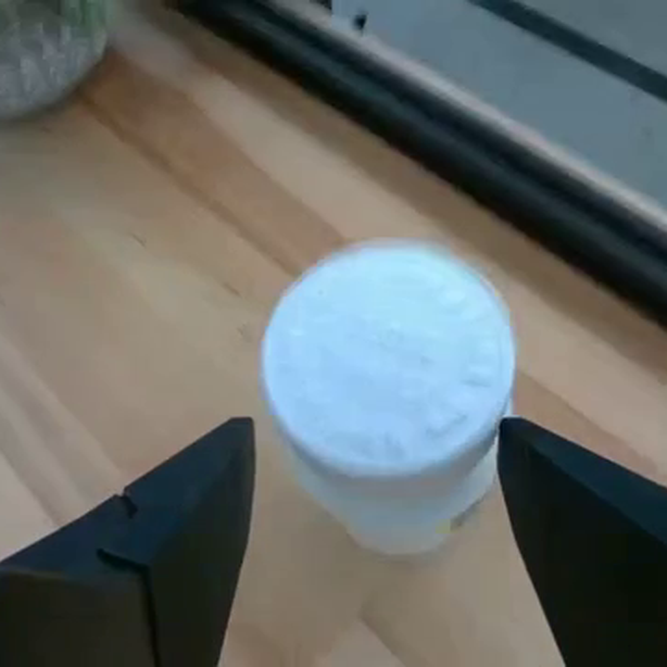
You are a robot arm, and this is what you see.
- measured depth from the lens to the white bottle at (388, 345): 4 inches.
